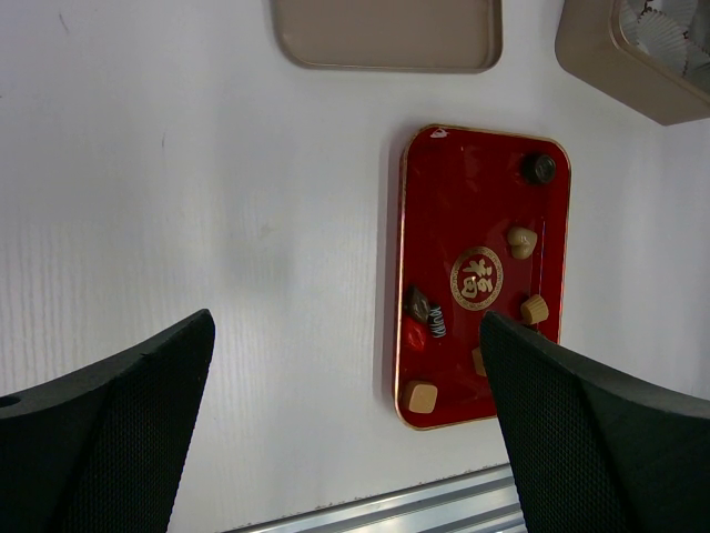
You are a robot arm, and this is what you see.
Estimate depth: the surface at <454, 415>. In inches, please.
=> 14.3 in
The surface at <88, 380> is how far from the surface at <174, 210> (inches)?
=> 8.2 in
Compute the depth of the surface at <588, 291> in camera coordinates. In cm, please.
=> 43.1 cm
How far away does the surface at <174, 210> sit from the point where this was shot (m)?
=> 0.279 m
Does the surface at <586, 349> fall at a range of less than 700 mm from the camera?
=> Yes
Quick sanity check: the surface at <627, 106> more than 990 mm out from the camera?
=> No
